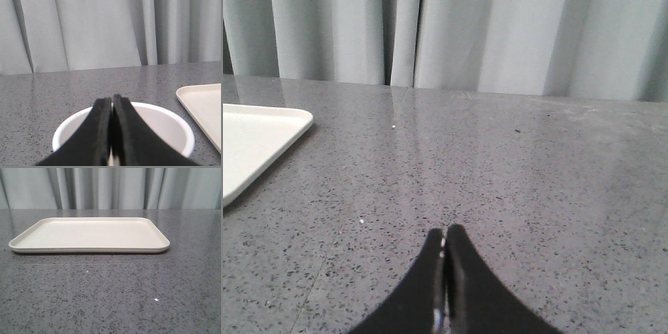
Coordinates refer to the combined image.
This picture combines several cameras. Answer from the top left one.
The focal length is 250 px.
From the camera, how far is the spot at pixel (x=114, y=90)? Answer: approx. 19.6 inches
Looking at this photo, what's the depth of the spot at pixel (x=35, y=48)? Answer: approx. 24.4 inches
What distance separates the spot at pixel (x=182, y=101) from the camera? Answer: approx. 15.6 inches
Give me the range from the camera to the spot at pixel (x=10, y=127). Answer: approx. 15.0 inches
